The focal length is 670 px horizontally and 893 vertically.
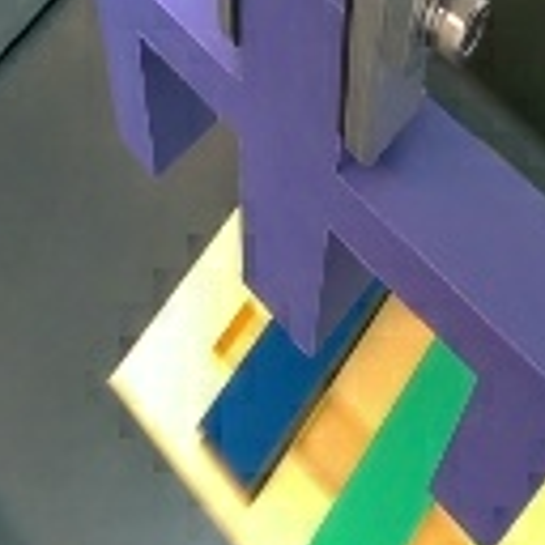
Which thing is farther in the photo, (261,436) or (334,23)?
(261,436)

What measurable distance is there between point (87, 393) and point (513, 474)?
34.2cm

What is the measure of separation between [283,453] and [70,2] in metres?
0.339

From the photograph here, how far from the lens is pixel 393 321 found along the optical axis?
38.7cm

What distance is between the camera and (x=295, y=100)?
0.150 metres

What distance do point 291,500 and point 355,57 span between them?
0.888 ft

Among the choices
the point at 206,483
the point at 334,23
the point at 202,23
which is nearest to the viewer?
the point at 334,23

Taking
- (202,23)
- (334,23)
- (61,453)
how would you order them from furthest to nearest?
(61,453) → (202,23) → (334,23)

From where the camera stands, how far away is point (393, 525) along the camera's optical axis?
333 mm

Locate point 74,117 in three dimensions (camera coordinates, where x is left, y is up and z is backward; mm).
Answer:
(151, 90, -504)

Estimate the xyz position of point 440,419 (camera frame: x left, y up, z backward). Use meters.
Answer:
(-0.086, -0.056, -0.345)

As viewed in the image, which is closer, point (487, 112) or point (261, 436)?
point (261, 436)

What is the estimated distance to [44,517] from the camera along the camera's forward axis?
16.83 inches

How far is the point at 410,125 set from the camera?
0.157 m

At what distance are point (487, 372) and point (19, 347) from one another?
1.259 ft

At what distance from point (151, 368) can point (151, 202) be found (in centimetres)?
12.0

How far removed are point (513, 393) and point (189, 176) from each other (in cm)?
36.6

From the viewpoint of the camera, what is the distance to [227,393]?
35.6cm

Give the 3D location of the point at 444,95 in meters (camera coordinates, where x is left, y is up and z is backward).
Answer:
(-0.127, 0.098, -0.482)

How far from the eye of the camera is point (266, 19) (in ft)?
0.475

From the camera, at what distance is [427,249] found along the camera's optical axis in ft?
0.473

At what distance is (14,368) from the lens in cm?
45.5
